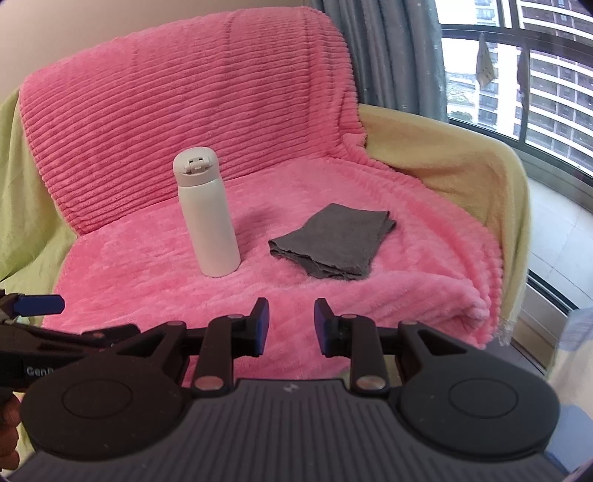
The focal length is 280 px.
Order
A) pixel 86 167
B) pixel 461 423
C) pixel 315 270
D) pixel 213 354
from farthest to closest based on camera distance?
1. pixel 86 167
2. pixel 315 270
3. pixel 213 354
4. pixel 461 423

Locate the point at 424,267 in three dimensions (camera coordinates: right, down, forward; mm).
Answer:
(166, 27, 345)

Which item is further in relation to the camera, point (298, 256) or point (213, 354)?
point (298, 256)

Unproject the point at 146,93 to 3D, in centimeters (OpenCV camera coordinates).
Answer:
(-32.8, -32.6, 45.3)

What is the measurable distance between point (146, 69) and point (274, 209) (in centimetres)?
42.2

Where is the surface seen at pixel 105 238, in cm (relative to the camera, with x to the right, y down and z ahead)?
(-39.0, -1.6, 45.2)

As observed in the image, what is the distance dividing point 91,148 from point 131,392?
2.121ft

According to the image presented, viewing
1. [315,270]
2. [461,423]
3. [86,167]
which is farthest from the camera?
[86,167]

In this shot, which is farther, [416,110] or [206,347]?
[416,110]

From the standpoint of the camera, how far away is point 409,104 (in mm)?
546

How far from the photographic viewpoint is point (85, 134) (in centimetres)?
43.7

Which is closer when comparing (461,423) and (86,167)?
(461,423)

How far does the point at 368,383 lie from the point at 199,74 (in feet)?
2.040

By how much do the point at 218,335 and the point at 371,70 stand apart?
70.7 cm

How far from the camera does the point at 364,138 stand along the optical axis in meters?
0.616

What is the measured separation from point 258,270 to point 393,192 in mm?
310

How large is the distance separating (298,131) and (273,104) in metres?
0.093

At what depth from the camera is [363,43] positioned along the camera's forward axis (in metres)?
0.537

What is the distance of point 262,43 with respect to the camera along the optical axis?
0.492m

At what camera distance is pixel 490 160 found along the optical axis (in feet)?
1.143

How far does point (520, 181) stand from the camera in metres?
0.301

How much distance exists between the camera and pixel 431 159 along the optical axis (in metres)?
0.464

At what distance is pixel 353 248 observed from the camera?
0.371 meters
